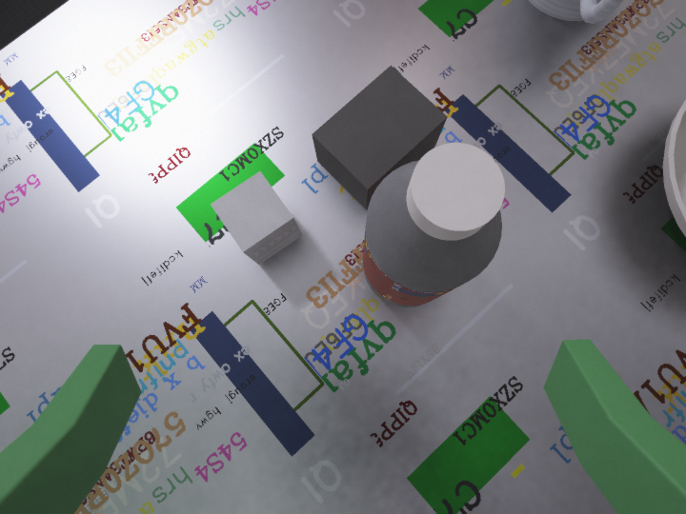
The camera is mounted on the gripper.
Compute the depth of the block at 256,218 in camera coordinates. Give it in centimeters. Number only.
23.9
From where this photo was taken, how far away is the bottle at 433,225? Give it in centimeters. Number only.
13.6
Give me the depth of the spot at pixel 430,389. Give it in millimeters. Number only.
257
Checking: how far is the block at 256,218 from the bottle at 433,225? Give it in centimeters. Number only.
13.0
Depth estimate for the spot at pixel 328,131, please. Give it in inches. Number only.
9.9
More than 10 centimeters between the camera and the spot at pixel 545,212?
Yes
